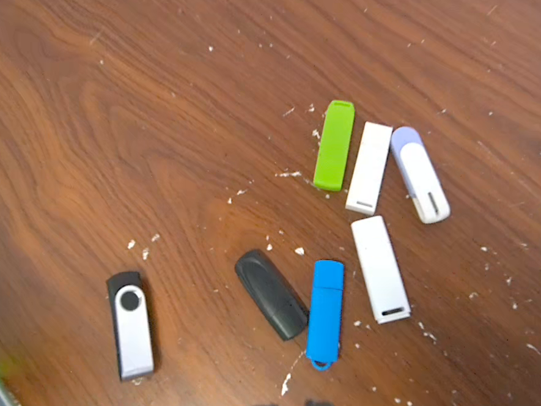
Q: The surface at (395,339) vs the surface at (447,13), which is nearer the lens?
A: surface at (395,339)
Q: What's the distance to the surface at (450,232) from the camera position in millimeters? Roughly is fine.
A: 251
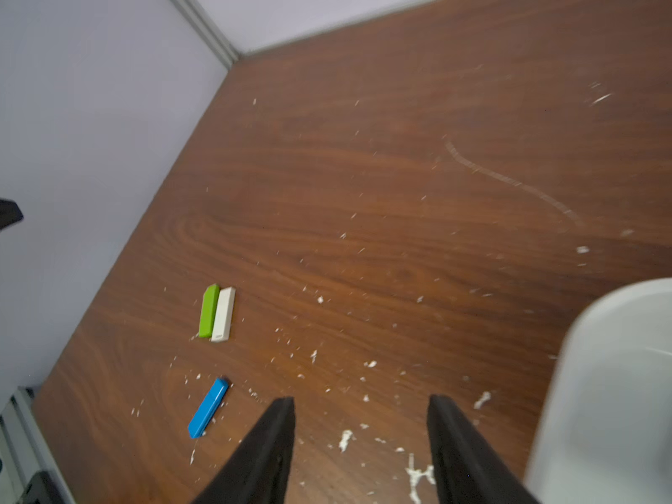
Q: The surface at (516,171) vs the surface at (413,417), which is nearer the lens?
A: surface at (413,417)
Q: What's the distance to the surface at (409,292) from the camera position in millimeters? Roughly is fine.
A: 242
